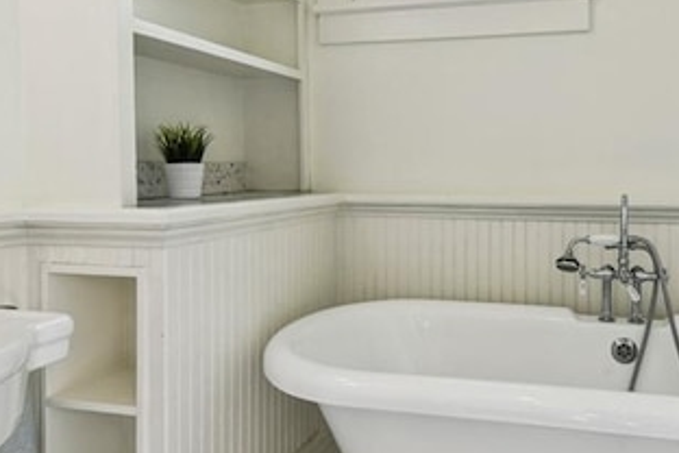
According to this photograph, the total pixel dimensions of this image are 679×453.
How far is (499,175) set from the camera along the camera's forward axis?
2.29 m

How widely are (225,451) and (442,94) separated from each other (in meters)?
1.29

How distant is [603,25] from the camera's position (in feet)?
7.11

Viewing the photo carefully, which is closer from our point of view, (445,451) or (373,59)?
(445,451)

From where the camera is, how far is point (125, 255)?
1457mm

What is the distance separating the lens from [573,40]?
2.19 m

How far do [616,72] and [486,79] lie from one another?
39 cm

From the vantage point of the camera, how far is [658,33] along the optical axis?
2119mm

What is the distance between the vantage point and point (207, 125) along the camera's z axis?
2.27m

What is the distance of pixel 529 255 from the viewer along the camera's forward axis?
7.26ft

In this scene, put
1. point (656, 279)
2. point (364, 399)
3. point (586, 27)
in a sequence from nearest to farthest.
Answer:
point (364, 399) → point (656, 279) → point (586, 27)

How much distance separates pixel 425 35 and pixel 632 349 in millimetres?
1139

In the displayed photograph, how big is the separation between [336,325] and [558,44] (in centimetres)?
112

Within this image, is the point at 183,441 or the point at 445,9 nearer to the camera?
the point at 183,441

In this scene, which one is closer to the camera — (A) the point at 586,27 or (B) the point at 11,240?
(B) the point at 11,240

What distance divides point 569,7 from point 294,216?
1053 mm

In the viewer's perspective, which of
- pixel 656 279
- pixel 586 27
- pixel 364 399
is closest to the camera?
pixel 364 399

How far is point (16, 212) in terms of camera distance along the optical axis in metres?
1.50

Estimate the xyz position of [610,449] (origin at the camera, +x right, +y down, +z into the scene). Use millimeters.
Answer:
(478, 393, 1282)

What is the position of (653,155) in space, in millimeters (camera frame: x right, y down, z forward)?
(940, -213, 2148)

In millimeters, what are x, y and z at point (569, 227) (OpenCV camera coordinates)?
(693, 2, 2173)

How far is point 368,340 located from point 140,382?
71cm

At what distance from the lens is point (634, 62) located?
215 cm
